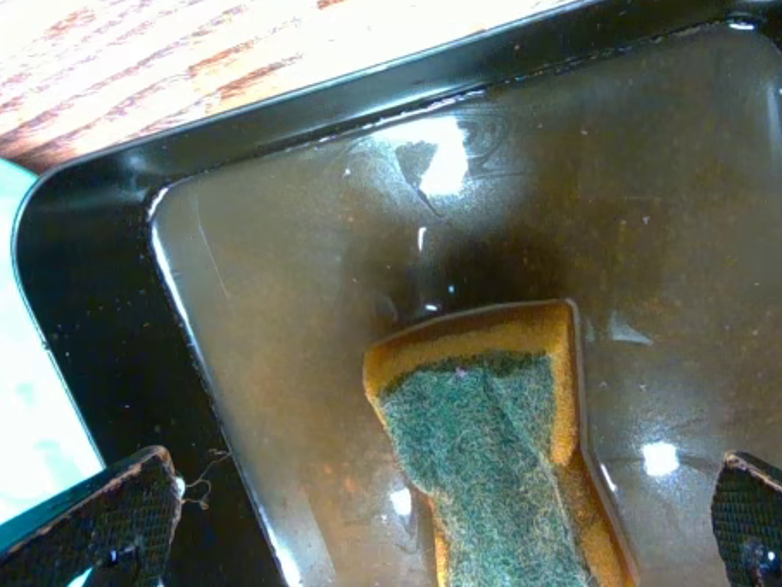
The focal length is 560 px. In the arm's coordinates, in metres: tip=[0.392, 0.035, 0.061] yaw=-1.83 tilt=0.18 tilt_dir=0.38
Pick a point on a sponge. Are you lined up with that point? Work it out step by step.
Sponge: at (472, 377)
Spot straight below the gripper: (458, 386)
Offset right in the image: about 0.003 m
Offset up in the image: about 0.003 m
Image right, in the arm's axes = (cos(yaw), sin(yaw)) = (cos(-1.83), sin(-1.83)) = (-0.256, -0.967)
Image up, in the arm's axes = (-sin(yaw), cos(yaw)) = (0.967, -0.256)
Move = offset right * image right + offset up * image up = 0.003 * (-0.256, -0.967) + 0.003 * (0.967, -0.256) = (0.002, -0.004) m
New position = tip + move = (0.392, 0.035) + (0.002, -0.004) = (0.394, 0.031) m
Length of the move = sqrt(0.002^2 + (-0.004)^2) = 0.004 m
Lined up (within 0.02 m)? 0.004 < 0.02, so yes
